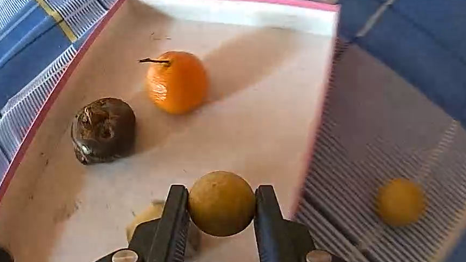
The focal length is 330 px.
### If the small tan round fruit @ (x=220, y=197) and the dark brown fruit @ (x=102, y=127) swapped places, would the small tan round fruit @ (x=220, y=197) end up farther from the camera than it is now?
Yes

### If sunlight bounced off a mirror at the dark brown fruit @ (x=102, y=127) and landed on the tangerine @ (x=178, y=83), which way in the frame would the reflected light travel, right or left?
Right

### Taking the top-left corner as the origin, which would have the maximum y pixel coordinate, the dark brown fruit @ (x=102, y=127) or the tangerine @ (x=178, y=83)?
The dark brown fruit

### Stretching a string straight from the camera to each, which of the small tan round fruit @ (x=220, y=197) or the dark brown fruit @ (x=102, y=127) needs less string?
The small tan round fruit

### Does the dark brown fruit @ (x=102, y=127) appear somewhere other than right of the photo's centre?
Yes

